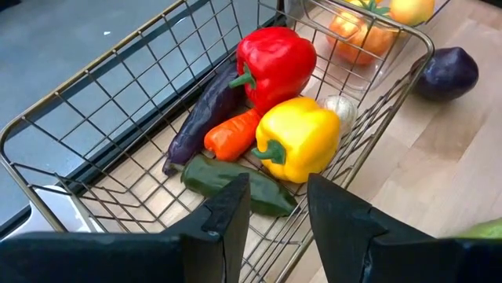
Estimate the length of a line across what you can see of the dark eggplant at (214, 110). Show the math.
Real span ~ 13.6 cm
Endpoints: (174, 174), (237, 75)
Apparent span = sqrt((237 - 174)**2 + (174 - 75)**2) = 117 px
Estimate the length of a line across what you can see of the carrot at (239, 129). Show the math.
Real span ~ 6.5 cm
Endpoints: (213, 154), (257, 113)
Apparent span = sqrt((257 - 213)**2 + (154 - 113)**2) = 60 px
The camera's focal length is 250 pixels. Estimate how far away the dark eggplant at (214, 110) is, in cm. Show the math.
Distance from the camera = focal length * real span / apparent span = 250 * 13.6 / 117 = 29.1 cm
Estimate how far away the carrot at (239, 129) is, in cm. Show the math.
Distance from the camera = focal length * real span / apparent span = 250 * 6.5 / 60 = 27.1 cm
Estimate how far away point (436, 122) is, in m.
0.309
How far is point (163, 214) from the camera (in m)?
0.276
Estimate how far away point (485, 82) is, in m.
0.333
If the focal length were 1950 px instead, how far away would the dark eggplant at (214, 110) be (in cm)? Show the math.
Distance from the camera = focal length * real span / apparent span = 1950 * 13.6 / 117 = 226.7 cm
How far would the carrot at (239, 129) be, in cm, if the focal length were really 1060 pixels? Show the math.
Distance from the camera = focal length * real span / apparent span = 1060 * 6.5 / 60 = 114.8 cm
